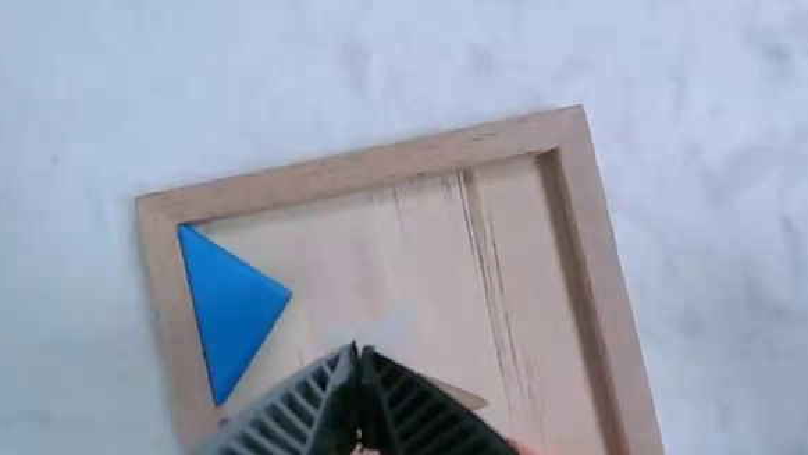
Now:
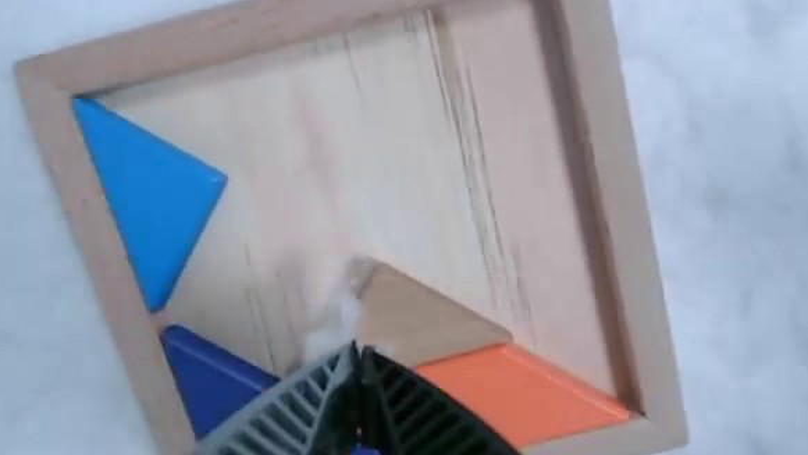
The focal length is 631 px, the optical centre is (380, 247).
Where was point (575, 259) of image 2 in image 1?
[578, 374]
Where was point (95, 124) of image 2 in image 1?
[193, 247]
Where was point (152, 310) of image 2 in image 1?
[217, 404]
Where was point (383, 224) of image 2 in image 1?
[418, 338]
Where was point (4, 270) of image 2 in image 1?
[93, 365]
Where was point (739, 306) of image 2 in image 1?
[718, 422]
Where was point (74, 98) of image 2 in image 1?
[180, 225]
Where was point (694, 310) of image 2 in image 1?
[681, 425]
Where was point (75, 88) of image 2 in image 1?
[182, 218]
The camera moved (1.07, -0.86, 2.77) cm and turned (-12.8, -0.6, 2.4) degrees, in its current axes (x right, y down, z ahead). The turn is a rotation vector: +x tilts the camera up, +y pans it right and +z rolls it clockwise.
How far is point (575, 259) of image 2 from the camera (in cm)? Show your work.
Same point in image 1: (578, 374)
Lens distortion: small
With the camera's turn undone = (578, 374) rotated by (12.8, 0.6, -2.4) degrees = (584, 223)
Shift in y = 223 - 259 = -36 px
Pixels from centre = 223 - 247 = -24 px
Depth = (focal length · move down - pixels from centre · move ahead) / shift = (631 · (-0.86) - (-24) · 2.77) / (-36) = (-542.66 - (-66.48)) / (-36) = -476.18 / (-36) = 13.2 cm
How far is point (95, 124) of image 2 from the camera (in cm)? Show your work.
Same point in image 1: (193, 247)
Lens distortion: small
With the camera's turn undone = (193, 247) rotated by (12.8, 0.6, -2.4) degrees = (193, 112)
Shift in x = 193 - 95 = 98 px
Pixels from centre = 193 - 380 = -187 px
Depth = (focal length · move right - pixels from centre · move ahead) / shift = (631 · 1.07 - (-187) · 2.77) / 98 = (675.17 - (-517.99)) / 98 = 1193.16 / 98 = 12.2 cm
